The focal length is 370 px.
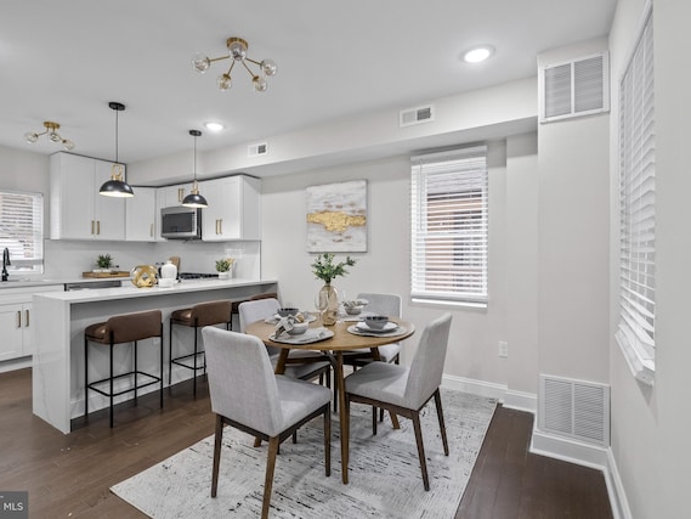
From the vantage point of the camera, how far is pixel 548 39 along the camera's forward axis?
2.36 metres

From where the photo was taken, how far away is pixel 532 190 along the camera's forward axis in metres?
3.05

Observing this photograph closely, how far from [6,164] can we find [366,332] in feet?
16.7

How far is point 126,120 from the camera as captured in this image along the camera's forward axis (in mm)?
3590

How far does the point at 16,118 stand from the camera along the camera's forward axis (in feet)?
11.4

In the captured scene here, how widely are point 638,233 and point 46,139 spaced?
17.9ft

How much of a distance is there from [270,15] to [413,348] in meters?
3.14

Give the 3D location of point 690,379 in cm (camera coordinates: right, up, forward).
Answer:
(87, -30, 96)

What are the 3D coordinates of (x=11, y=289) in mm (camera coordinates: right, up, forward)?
(-3712, -337, 3955)

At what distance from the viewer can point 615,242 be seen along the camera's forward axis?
2102 millimetres

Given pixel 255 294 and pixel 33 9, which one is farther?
pixel 255 294

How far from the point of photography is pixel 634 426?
162 cm

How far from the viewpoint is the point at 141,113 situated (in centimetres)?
342

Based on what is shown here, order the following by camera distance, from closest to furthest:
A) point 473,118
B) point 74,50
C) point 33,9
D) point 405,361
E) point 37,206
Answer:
point 33,9
point 74,50
point 473,118
point 405,361
point 37,206

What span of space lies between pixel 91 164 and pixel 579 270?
5.68m

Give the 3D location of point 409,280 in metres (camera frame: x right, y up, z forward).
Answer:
(0.65, -0.21, 3.79)

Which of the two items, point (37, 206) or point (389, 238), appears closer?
point (389, 238)

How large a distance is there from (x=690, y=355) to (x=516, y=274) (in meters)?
2.24

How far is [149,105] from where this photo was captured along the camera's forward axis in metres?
3.23

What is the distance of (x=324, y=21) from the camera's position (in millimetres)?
2132

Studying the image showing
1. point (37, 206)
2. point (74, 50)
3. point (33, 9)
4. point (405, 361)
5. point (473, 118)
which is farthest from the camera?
point (37, 206)

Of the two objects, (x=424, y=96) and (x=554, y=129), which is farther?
(x=424, y=96)

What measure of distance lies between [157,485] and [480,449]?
1992 millimetres
